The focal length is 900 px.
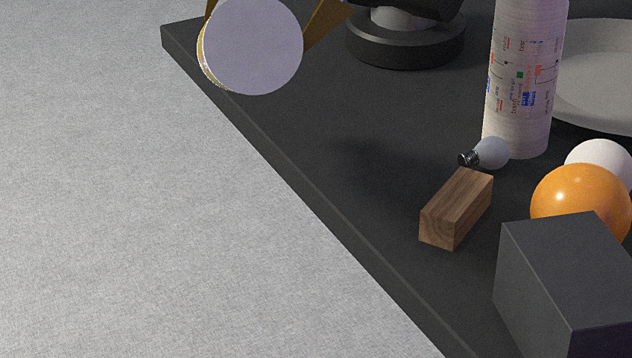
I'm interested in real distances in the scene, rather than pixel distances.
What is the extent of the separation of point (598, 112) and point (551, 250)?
32.7 centimetres

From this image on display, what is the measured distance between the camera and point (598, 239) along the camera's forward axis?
59.6cm

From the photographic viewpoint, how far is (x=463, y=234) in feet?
2.34

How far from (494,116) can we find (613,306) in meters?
0.29

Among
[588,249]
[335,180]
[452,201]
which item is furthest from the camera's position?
[335,180]

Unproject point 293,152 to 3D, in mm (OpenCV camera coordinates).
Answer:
(-21, -24, 823)

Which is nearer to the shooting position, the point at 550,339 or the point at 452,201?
the point at 550,339

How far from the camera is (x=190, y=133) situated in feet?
7.85

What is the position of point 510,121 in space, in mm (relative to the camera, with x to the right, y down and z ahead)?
(170, -50, 791)

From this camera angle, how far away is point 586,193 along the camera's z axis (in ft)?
2.12

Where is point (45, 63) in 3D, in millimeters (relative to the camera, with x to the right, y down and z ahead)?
(-819, -349, 2744)

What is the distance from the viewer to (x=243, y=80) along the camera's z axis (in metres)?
0.61

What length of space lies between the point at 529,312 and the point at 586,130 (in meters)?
0.32

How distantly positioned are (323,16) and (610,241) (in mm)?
268

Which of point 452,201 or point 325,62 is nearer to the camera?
point 452,201

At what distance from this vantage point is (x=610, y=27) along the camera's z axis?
1.00m

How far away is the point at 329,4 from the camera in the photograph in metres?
0.69

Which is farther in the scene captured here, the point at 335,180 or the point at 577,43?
the point at 577,43

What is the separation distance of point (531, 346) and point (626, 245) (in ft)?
0.54

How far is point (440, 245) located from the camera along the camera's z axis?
0.70 m

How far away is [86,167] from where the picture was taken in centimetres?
226.0

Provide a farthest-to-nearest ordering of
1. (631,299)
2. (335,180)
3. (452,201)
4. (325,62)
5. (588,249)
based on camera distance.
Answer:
1. (325,62)
2. (335,180)
3. (452,201)
4. (588,249)
5. (631,299)

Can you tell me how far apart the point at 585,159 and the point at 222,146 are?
1.68 m
